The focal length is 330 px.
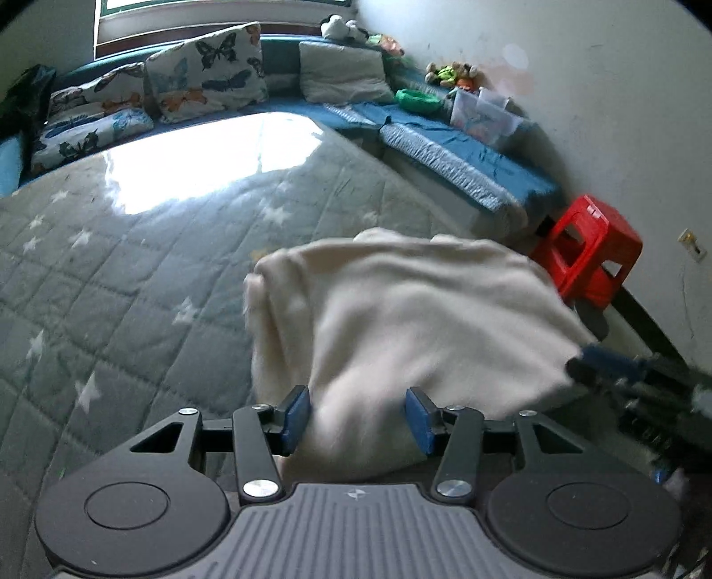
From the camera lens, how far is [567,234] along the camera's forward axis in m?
1.337

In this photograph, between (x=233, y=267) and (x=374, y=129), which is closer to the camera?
(x=233, y=267)

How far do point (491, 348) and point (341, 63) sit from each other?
6.713ft

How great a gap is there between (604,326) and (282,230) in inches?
55.25

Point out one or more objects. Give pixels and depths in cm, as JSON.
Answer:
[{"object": "cream garment", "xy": [423, 312], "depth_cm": 19.1}, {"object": "red plastic stool", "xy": [588, 254], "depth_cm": 103.1}]

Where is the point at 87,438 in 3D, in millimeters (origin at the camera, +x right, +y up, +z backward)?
(-151, -71, -128)

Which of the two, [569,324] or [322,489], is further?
[569,324]

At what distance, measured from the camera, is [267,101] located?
1.477 m

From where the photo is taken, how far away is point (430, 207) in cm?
34.9

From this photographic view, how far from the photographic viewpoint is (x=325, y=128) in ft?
1.482

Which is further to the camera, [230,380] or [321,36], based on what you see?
[321,36]

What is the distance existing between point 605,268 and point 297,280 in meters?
1.612

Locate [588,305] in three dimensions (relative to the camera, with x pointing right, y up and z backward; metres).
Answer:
(0.995, 0.026, -1.155)

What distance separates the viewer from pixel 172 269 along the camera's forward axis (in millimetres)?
214

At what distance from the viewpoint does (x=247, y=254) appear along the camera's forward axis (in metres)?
0.240

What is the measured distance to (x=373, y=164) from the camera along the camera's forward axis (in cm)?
39.4

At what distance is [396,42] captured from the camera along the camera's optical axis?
71.74 inches

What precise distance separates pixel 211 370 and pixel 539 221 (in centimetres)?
166.0
